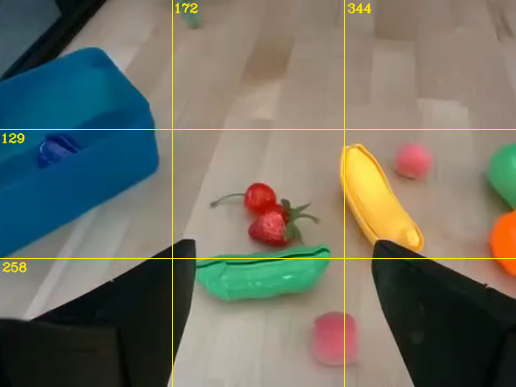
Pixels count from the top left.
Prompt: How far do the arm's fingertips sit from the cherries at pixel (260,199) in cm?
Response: about 15.8 cm

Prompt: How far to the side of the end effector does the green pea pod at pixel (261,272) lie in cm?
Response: left 0.1 cm

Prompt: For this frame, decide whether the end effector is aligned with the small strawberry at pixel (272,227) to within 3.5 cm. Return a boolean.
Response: false

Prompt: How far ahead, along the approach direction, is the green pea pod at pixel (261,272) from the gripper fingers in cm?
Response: about 9.9 cm

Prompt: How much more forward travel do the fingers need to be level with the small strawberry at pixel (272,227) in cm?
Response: about 12.8 cm

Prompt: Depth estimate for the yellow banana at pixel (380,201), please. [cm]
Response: about 24.5 cm

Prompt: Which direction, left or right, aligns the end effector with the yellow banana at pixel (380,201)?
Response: right

